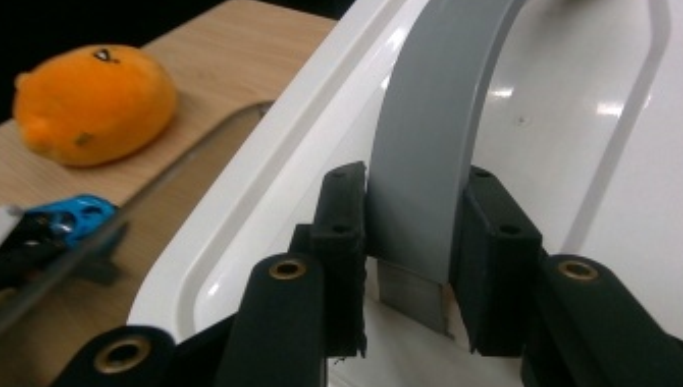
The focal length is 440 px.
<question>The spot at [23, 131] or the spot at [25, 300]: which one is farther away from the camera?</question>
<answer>The spot at [23, 131].</answer>
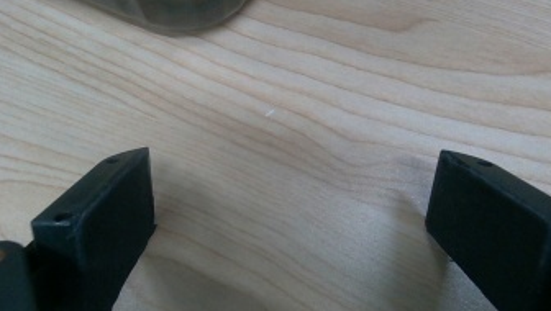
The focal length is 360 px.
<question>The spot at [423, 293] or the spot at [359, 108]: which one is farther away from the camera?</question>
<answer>The spot at [359, 108].</answer>
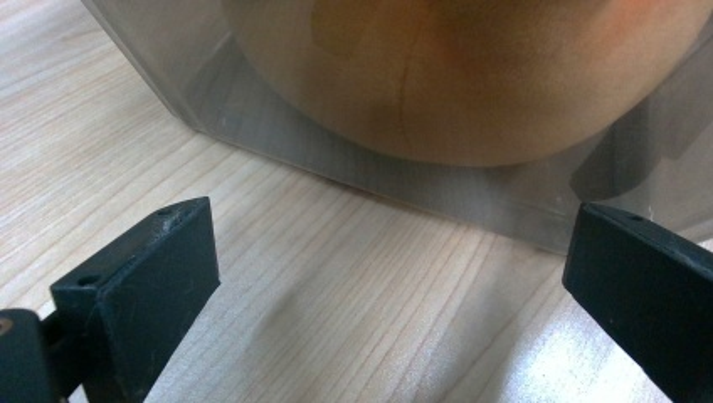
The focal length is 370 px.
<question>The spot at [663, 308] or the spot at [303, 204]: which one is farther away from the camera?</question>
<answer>The spot at [303, 204].</answer>
